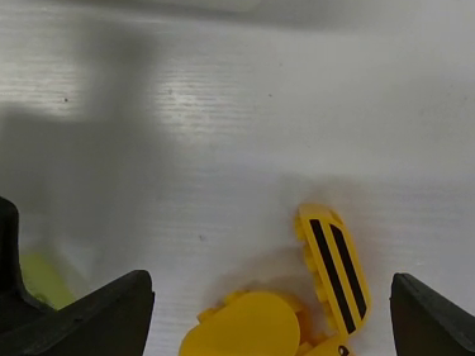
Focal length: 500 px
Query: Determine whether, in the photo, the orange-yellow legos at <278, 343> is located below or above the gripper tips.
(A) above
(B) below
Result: (B) below
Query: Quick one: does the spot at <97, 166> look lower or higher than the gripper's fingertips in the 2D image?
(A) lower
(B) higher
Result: (B) higher
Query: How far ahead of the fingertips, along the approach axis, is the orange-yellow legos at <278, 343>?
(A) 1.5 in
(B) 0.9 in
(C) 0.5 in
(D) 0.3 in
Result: (B) 0.9 in
